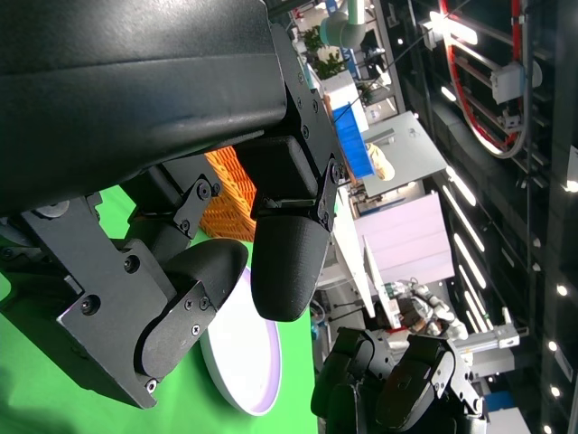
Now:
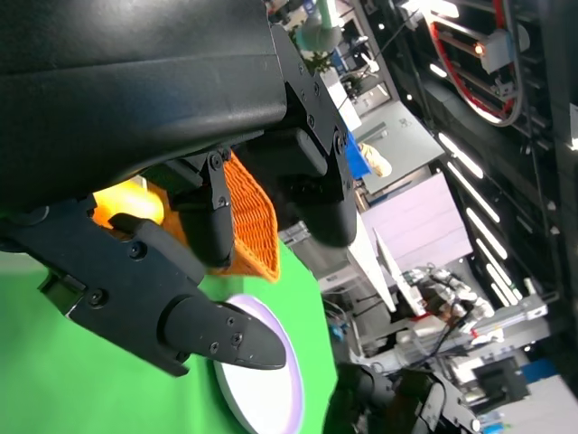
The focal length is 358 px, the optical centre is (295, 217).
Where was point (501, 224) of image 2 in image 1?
[485, 254]
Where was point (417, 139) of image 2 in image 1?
[422, 152]
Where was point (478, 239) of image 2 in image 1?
[460, 265]
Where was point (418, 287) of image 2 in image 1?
[397, 300]
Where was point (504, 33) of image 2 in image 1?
[518, 66]
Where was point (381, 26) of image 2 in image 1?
[400, 41]
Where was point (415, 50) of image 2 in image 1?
[430, 70]
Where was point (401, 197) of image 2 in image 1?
[393, 211]
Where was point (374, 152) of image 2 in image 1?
[380, 154]
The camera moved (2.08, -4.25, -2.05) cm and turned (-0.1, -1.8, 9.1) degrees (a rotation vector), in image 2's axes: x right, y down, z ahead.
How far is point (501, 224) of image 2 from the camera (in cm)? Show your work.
Match in image 1: (485, 254)
Lens distortion: small
Corrected for the turn = (485, 254) rotated by (0.1, 1.8, -9.1) degrees = (503, 222)
Shift in x = 503 − 501 = 2 px, too small to triangulate
Depth by eye ≈ 515.3 cm
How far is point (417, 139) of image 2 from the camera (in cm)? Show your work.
Match in image 1: (422, 152)
Lens distortion: small
Corrected for the turn = (422, 152) rotated by (0.1, 1.8, -9.1) degrees = (423, 130)
Shift in y = 130 − 139 = -9 px, too small to triangulate
Depth by eye ≈ 156.5 cm
